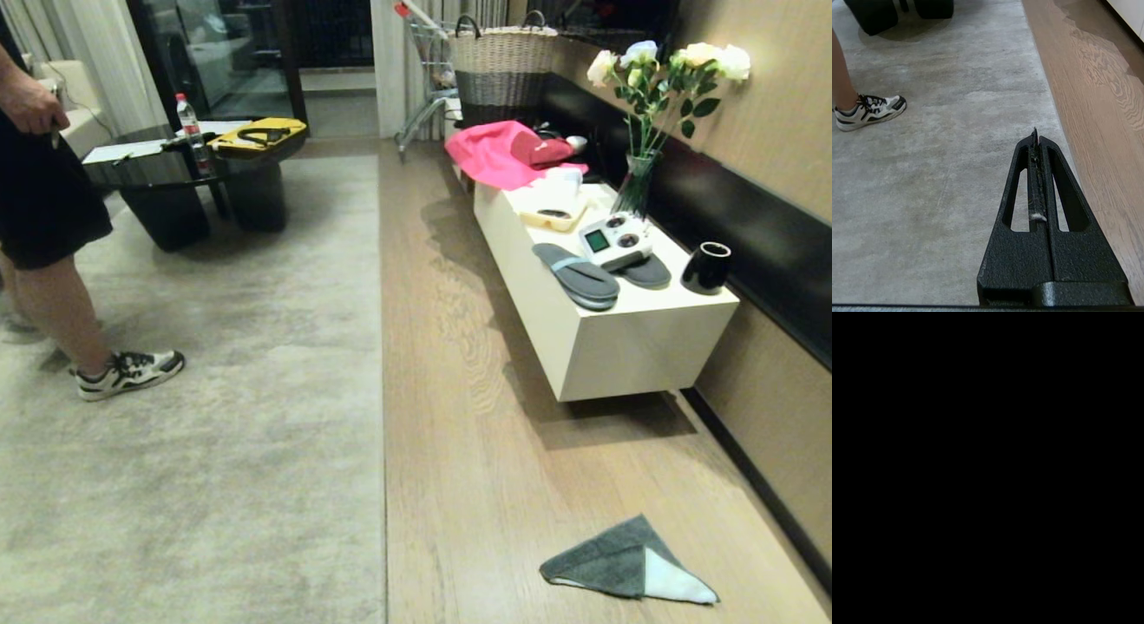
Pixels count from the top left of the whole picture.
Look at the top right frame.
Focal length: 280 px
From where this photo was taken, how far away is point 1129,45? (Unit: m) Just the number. 1.44
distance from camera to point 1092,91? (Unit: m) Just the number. 1.22
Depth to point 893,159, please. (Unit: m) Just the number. 1.08
